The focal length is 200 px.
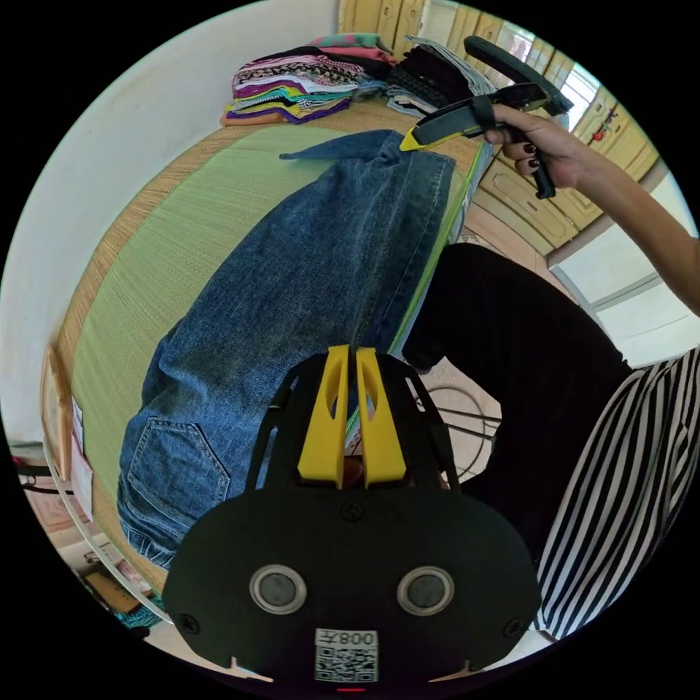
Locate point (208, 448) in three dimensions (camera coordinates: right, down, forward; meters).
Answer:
(-0.233, 0.146, 0.259)

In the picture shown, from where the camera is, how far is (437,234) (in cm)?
34.8

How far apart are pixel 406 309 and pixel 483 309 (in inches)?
6.30

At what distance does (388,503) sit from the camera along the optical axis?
0.160 feet

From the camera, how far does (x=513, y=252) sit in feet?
4.12

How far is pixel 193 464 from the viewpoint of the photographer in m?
0.25

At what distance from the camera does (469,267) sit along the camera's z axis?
36.8 cm

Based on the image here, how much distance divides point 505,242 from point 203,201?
196.7 cm

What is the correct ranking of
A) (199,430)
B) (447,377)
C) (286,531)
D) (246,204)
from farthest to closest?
(447,377)
(246,204)
(199,430)
(286,531)

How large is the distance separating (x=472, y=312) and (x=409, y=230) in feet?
0.66

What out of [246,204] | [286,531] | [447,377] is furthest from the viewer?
[447,377]

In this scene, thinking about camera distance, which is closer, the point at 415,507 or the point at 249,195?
the point at 415,507

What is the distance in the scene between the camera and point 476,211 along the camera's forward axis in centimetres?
128.2

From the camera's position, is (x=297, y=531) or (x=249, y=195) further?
(x=249, y=195)

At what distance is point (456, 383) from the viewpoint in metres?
1.07

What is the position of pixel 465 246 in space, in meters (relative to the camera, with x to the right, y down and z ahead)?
(0.254, -0.250, 0.388)

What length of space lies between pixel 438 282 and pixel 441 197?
0.22m

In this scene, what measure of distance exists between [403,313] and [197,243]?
482 millimetres

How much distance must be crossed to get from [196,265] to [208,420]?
0.33 m

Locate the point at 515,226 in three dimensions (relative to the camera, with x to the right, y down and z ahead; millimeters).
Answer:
(1411, -1133, 1231)

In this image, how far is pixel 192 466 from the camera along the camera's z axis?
0.803 ft

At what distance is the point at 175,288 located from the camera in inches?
12.76

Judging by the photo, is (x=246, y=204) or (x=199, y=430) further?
(x=246, y=204)
